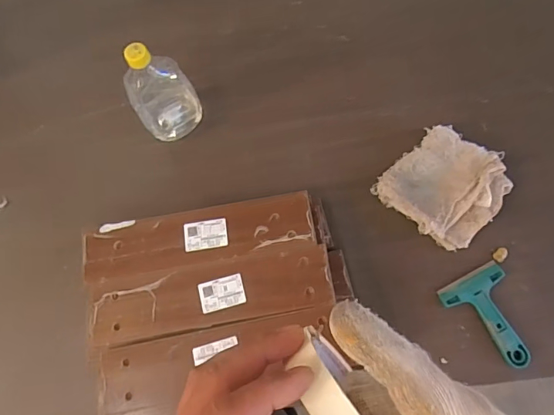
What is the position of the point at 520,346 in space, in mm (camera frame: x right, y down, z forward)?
(343, 196, 606)

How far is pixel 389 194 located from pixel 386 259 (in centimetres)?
10.0

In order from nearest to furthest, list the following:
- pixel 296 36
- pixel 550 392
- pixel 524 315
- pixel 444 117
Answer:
1. pixel 524 315
2. pixel 444 117
3. pixel 296 36
4. pixel 550 392

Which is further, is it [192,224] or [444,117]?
[444,117]

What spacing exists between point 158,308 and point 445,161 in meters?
0.479

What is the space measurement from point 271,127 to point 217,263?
26.5 cm

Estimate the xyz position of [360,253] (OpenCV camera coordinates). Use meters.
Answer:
(0.130, 0.071, 0.676)

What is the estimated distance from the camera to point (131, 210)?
746 mm

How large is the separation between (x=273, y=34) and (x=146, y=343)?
56.0 centimetres

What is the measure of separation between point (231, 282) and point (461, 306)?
33.9 cm

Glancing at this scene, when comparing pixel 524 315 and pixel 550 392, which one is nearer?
pixel 524 315

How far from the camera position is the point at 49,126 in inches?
29.84

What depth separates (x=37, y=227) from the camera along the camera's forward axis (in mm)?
741

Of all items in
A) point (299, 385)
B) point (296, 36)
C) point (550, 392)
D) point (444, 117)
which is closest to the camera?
point (299, 385)

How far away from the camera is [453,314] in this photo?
63.7 centimetres

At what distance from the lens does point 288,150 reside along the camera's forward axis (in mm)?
747

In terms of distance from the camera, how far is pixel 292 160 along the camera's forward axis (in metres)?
0.745

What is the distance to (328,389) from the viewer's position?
0.737 feet

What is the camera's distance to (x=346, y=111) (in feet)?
2.416

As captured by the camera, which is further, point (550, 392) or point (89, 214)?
point (550, 392)

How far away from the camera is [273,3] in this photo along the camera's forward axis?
79.8cm

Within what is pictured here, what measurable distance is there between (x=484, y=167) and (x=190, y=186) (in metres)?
0.478

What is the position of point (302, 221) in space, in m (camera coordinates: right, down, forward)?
(0.036, 0.020, 0.624)
